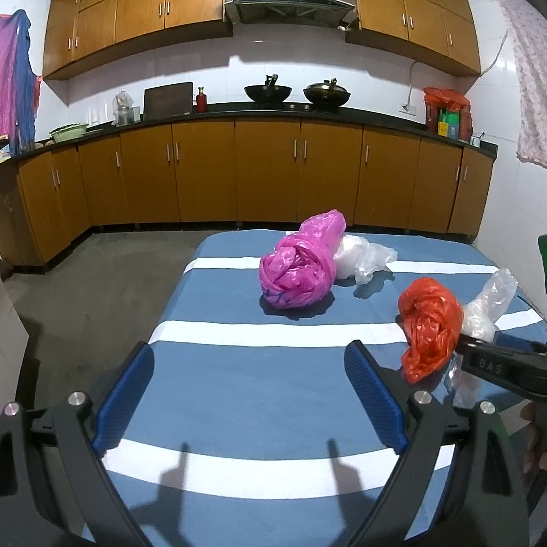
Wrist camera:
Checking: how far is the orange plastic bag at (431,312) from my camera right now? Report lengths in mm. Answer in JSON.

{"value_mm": 182}

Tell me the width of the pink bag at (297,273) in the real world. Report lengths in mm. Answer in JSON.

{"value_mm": 71}

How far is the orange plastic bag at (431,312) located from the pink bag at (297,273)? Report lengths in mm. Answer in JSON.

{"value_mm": 131}

